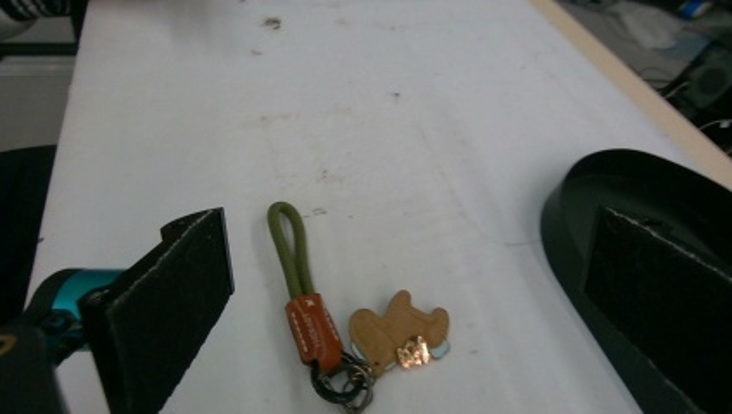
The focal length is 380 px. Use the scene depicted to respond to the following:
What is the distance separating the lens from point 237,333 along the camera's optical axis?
0.654 feet

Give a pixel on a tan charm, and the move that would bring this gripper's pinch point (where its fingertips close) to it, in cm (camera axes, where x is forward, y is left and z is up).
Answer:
[397,333], offset (9.0, -0.9, -6.2)

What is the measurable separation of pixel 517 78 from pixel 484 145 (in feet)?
0.386

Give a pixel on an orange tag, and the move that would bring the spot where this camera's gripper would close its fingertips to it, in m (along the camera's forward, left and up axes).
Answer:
(308, 333), offset (0.078, 0.038, -0.058)

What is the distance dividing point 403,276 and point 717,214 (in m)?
0.251

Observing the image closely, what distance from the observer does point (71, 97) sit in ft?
0.934

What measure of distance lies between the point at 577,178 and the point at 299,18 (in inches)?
12.30

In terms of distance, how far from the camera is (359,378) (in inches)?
7.37

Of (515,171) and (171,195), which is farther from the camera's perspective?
(515,171)

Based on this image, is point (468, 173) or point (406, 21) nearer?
point (468, 173)

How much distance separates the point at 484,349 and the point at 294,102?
233 mm

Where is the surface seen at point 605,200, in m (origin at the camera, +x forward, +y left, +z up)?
(0.292, -0.188, 0.004)

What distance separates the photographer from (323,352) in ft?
0.613

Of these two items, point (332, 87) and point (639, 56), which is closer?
point (332, 87)

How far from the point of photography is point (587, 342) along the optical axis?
0.222m

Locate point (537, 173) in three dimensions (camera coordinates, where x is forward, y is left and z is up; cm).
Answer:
(30.3, -13.9, 2.7)

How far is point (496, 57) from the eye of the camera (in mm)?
395

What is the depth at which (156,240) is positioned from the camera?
22.5 centimetres

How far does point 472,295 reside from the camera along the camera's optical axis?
23.1cm
